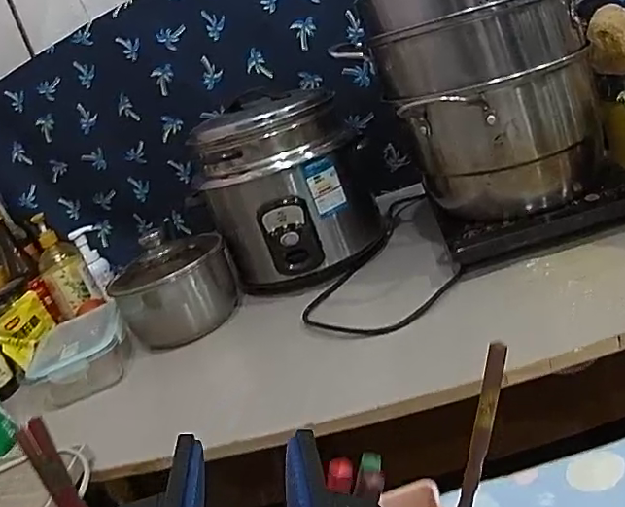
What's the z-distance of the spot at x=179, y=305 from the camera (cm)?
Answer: Looks like 82.4 centimetres.
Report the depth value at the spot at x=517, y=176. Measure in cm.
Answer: Looks like 69.0 centimetres.
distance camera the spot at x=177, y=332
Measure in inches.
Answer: The depth is 33.0 inches.
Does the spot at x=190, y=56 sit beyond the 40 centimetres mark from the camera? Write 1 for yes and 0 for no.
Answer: 1
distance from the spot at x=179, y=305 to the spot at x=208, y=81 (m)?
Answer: Around 0.437 metres.
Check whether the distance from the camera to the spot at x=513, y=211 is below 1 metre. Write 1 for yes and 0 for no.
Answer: 1
